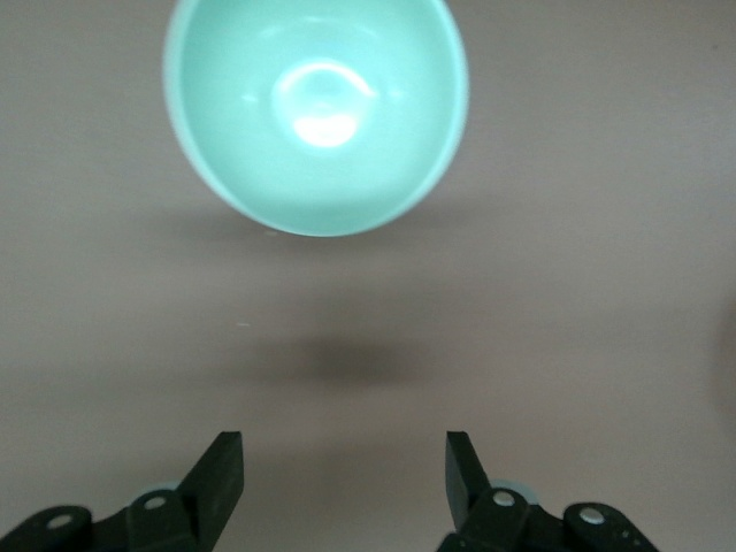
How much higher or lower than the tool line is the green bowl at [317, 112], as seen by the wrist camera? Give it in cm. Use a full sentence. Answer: Measured in the wrist cam image, the green bowl's vertical distance from the end effector's aim line is 14.7 cm up.
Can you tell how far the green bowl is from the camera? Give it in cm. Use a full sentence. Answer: The z-distance from the camera to the green bowl is 24.2 cm.
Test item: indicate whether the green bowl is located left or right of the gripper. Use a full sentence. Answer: Relative to the gripper, the green bowl is on the left.
